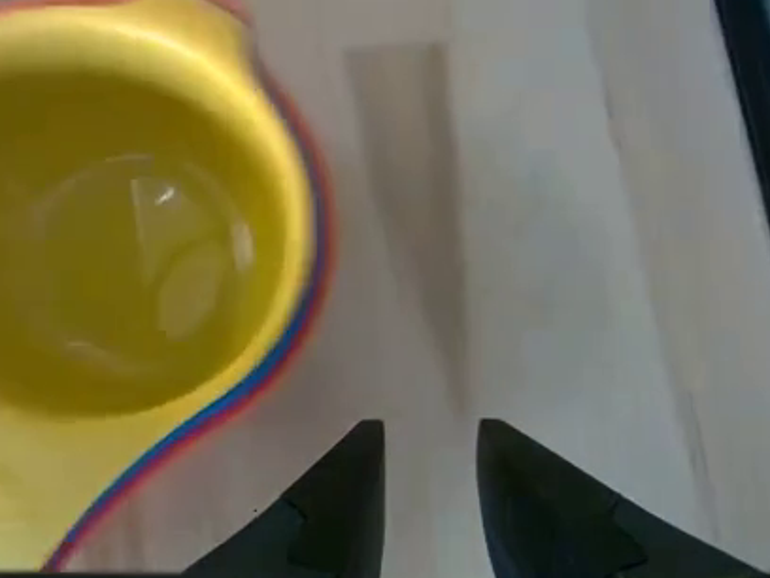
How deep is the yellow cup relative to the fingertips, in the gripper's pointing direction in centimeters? 5.1cm.
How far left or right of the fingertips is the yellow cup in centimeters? 7.1cm left.
